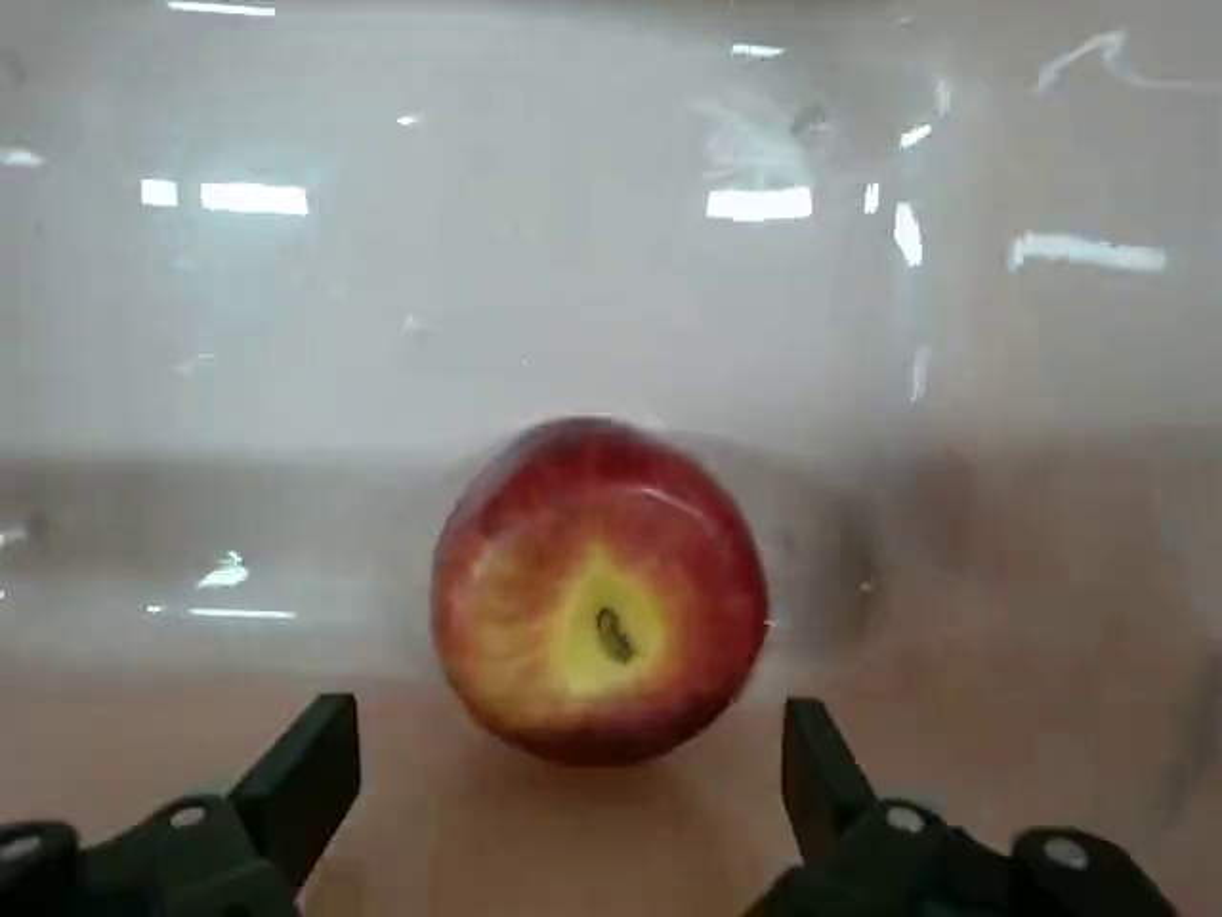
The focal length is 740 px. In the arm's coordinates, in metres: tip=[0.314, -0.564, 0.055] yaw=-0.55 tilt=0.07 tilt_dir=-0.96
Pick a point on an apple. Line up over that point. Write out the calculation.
Apple: pixel (600, 593)
Going straight down, the gripper lands at: (575, 709)
Error right in the image ≈ 0.005 m
Error up in the image ≈ 0.030 m
Image right, in the arm's axes = (cos(yaw), sin(yaw)) = (cos(-0.55), sin(-0.55)) = (0.853, -0.523)
Image up, in the arm's axes = (-sin(yaw), cos(yaw)) = (0.523, 0.853)
Move = error right × image right + error up × image up = 0.005 × (0.853, -0.523) + 0.030 × (0.523, 0.853) = (0.020, 0.023) m
Target = tip + move = (0.314, -0.564) + (0.020, 0.023) = (0.334, -0.541) m
Distance to move = √(0.020² + 0.023²) = 0.030 m
Already lined up (within 0.02 m)? 0.030 ≥ 0.02, so no
